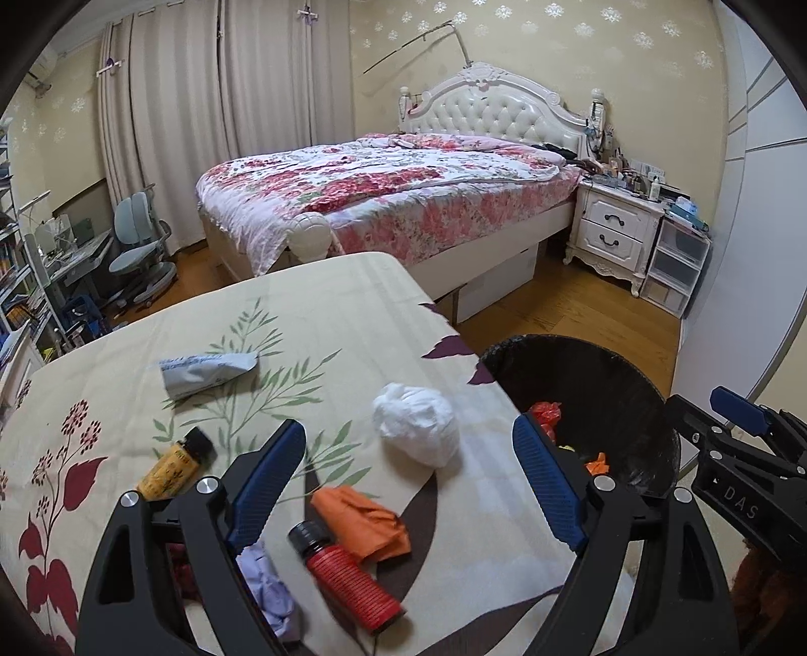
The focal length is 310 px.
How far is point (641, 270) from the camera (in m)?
1.36
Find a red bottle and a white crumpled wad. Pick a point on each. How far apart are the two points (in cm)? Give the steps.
Red bottle: at (348, 578), depth: about 11.1 cm
White crumpled wad: at (416, 424), depth: about 16.4 cm
Offset across the image: about 7.3 cm
Depth offset = 16.4 - 11.1 = 5.3 cm
Distance = sqrt(offset across the image^2 + depth offset^2) = sqrt(7.3^2 + 5.3^2) = 9.0 cm
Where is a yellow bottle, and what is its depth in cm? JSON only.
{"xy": [174, 464], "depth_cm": 15.1}
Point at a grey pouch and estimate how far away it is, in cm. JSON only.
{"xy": [206, 370], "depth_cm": 21.6}
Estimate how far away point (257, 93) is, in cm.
186.8
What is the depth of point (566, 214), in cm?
150.3
